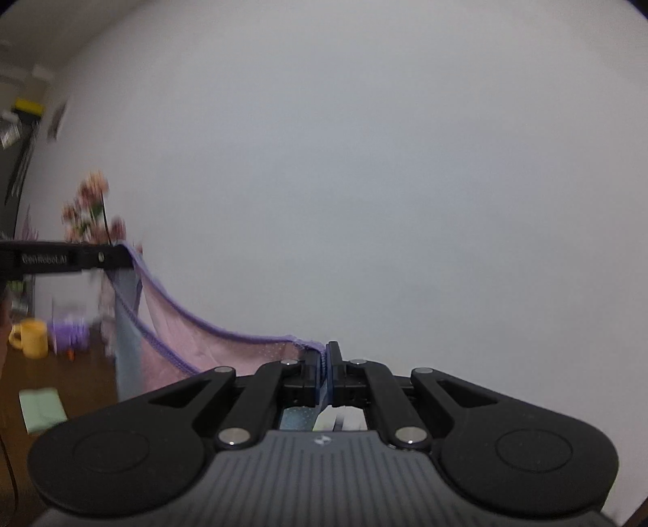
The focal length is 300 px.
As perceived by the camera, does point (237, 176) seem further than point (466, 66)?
Yes

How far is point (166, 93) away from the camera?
87.6 centimetres

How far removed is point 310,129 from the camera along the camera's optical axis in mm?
684

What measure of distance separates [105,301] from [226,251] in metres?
0.496

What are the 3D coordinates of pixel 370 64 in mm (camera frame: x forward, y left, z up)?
(626, -116, 541)

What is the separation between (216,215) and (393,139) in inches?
19.69

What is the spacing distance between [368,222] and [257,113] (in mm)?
445

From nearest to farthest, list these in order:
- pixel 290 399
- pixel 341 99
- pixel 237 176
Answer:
pixel 290 399, pixel 341 99, pixel 237 176

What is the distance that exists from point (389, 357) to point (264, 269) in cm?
36.3

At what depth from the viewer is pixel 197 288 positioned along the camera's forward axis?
0.811m

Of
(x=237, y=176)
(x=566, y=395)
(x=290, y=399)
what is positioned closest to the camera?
(x=290, y=399)

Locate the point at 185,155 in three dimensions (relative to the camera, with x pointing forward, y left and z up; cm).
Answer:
(82.7, 43.8, 38.3)

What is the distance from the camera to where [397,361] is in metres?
0.631

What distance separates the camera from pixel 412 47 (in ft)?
1.928

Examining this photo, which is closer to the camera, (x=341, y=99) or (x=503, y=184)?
(x=503, y=184)

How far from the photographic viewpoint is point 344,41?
64.5 cm

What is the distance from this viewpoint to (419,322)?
2.010 ft

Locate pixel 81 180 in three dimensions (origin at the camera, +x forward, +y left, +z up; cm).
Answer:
(112.6, 126.1, 50.0)

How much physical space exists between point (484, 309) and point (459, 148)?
1.141ft

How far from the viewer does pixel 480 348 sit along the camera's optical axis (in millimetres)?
568

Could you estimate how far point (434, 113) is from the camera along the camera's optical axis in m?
0.584

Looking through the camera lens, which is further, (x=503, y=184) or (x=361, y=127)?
(x=361, y=127)

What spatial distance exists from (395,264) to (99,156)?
1405 mm
